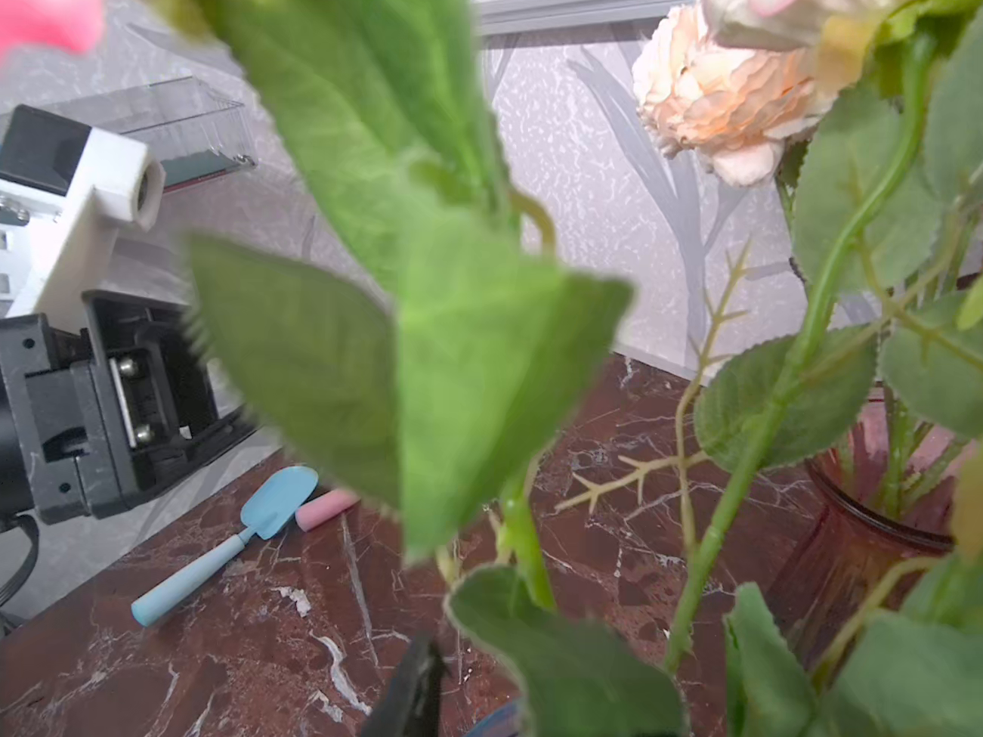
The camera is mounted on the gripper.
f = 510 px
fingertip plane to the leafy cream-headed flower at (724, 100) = 19.2 cm
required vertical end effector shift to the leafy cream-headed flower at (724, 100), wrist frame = 8.3 cm up
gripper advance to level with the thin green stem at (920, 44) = 6.4 cm
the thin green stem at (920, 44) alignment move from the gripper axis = 8.6 cm to the right / 9.6 cm up
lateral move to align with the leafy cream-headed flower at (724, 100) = 9.3 cm to the right
